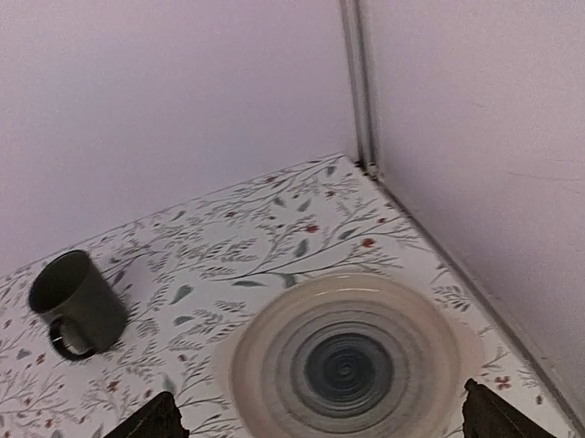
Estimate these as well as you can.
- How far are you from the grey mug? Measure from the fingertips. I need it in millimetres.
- 288 mm
